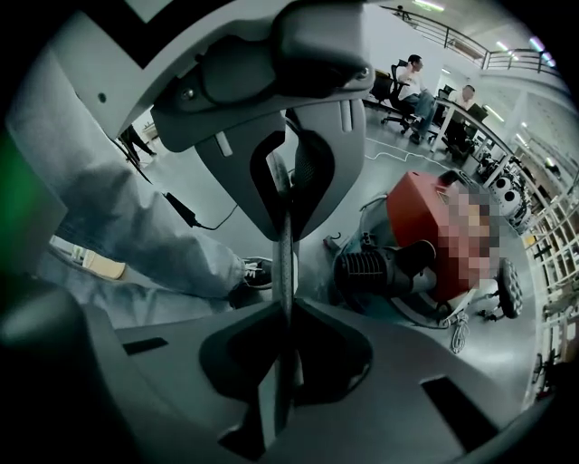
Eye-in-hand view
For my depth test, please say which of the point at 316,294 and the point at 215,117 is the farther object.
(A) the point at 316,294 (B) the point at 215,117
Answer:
A
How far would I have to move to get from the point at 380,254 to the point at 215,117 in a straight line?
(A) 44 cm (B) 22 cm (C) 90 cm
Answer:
B
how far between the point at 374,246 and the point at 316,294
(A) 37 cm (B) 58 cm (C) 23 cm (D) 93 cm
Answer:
A
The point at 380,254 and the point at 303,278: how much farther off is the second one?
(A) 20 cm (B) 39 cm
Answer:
B
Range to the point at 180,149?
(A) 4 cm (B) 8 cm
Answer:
B
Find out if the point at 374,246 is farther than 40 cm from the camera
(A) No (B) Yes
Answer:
A
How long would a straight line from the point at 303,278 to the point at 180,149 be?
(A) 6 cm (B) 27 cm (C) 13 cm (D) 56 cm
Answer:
D
